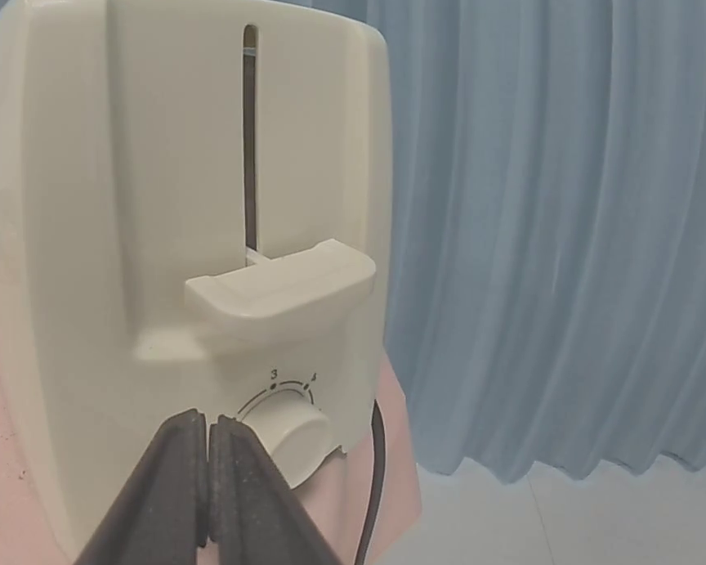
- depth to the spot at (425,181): 32.9 inches.
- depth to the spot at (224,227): 4.0 inches.
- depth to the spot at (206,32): 3.2 inches.
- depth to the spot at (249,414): 4.6 inches.
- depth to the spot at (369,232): 5.4 inches.
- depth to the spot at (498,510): 41.3 inches.
